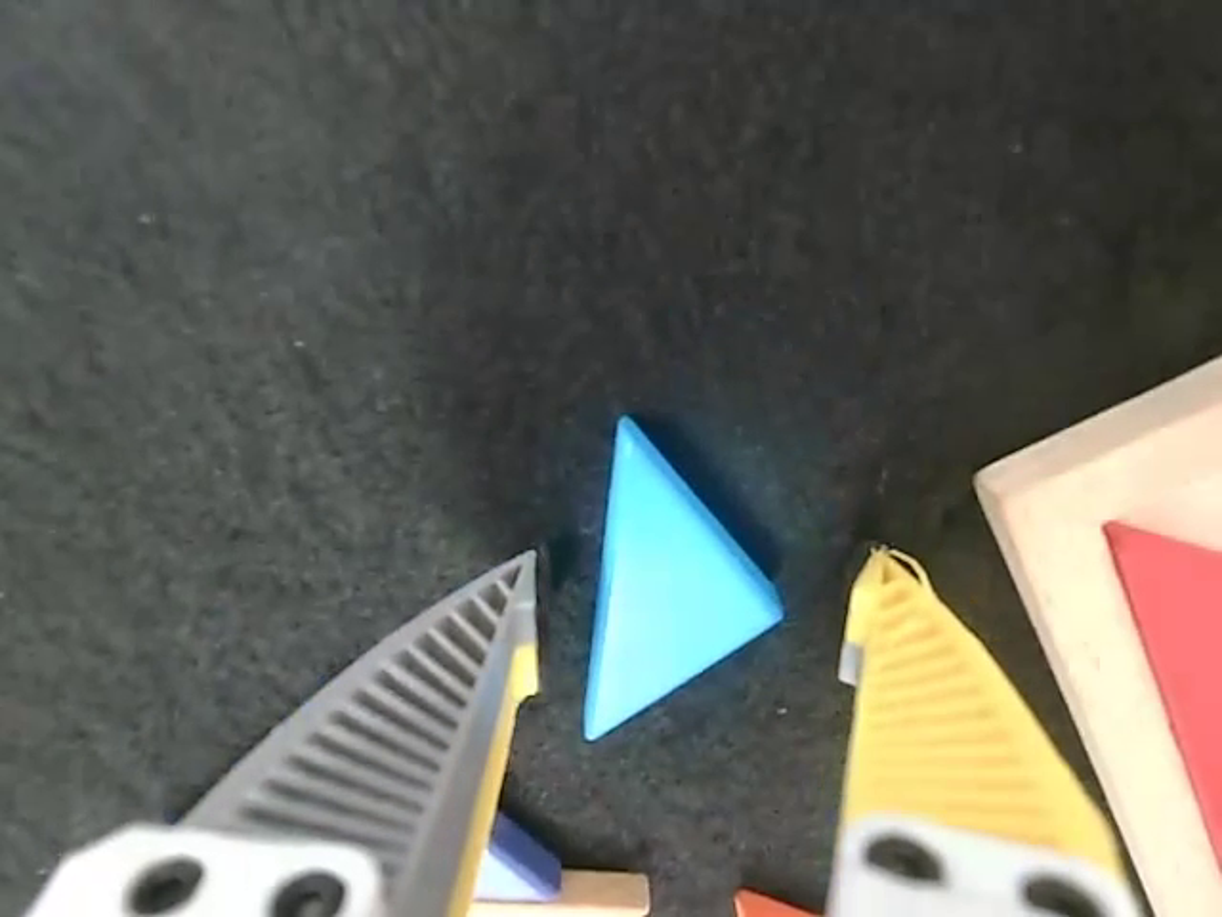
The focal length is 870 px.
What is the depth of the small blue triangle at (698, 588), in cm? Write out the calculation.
Physical size ≈ 2.4 cm
Edges: (600, 577), (778, 597)
Size in the image = √((778 − 600)² + (597 − 577)²) = 179 px
Depth = focal length × physical size ÷ size in the image = 870 × 2.4 ÷ 179 = 11.7 cm
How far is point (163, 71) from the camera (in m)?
0.09
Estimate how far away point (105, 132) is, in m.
0.10
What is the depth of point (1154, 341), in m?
0.10
